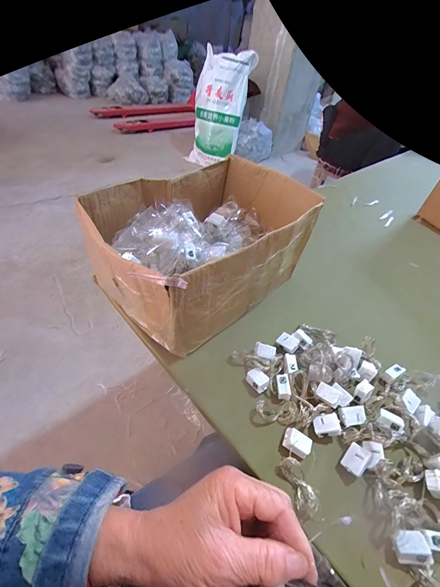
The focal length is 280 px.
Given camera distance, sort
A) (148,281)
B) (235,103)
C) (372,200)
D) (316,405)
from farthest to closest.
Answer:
1. (235,103)
2. (372,200)
3. (316,405)
4. (148,281)

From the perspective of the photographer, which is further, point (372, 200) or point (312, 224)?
point (372, 200)

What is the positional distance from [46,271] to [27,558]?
116.2 cm

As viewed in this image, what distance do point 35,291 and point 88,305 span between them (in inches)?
9.56

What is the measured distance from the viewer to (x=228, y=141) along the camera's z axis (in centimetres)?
154.1

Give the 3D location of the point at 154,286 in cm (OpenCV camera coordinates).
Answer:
(-5.9, -0.7, 25.0)

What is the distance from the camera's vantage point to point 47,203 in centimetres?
157.2

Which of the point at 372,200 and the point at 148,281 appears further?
the point at 372,200

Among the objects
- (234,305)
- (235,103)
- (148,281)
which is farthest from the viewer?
(235,103)

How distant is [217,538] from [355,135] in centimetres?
145.5

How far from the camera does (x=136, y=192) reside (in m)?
0.360

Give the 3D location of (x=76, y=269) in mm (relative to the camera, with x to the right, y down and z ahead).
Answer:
(-598, -99, 1153)

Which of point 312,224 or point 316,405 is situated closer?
point 316,405

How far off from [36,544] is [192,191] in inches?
15.62

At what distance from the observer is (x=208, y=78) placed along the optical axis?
134.0 centimetres

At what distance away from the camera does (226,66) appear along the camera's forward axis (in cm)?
130.8

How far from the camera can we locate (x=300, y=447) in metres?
0.272

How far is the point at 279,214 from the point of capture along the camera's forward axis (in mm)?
429

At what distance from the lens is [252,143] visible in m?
1.643

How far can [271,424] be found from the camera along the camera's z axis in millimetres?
299

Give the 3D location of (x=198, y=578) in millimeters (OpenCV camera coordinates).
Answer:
(-12, 159, 154)

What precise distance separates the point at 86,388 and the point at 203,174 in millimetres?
740

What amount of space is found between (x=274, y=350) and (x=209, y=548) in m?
0.217
